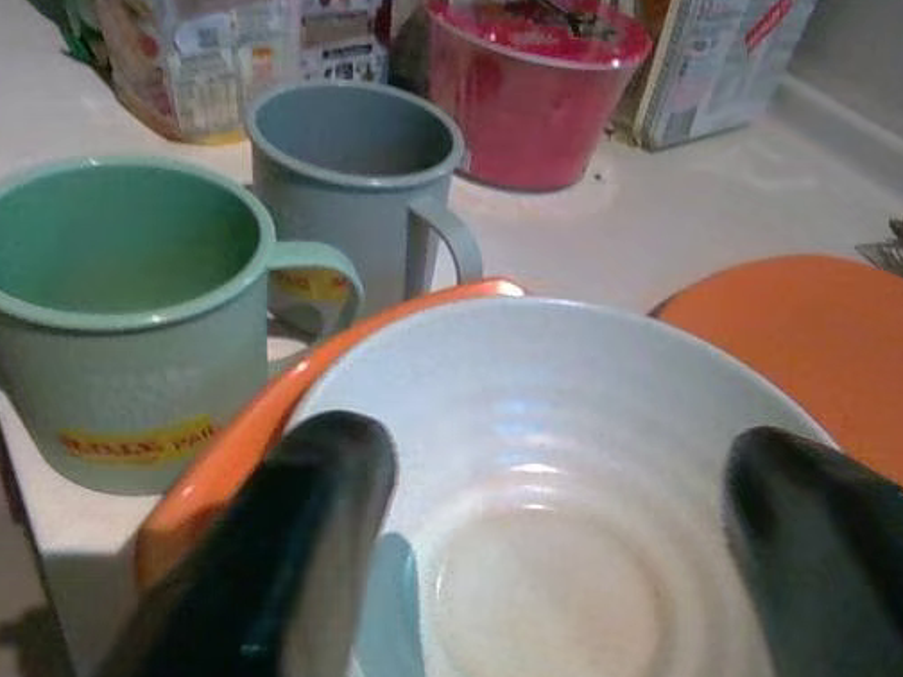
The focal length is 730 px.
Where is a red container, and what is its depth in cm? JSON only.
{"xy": [531, 67], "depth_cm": 36.9}
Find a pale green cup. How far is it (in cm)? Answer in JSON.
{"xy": [113, 269], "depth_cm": 24.3}
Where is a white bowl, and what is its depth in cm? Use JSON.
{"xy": [563, 661], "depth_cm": 20.9}
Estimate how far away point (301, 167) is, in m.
0.249
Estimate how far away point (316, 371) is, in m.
0.209
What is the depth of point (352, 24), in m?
0.399
